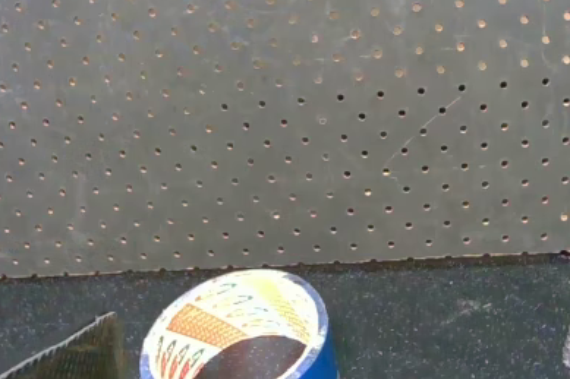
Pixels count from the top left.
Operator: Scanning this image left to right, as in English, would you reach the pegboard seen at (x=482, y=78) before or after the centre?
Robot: after
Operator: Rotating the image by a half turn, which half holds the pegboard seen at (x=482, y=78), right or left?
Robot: left
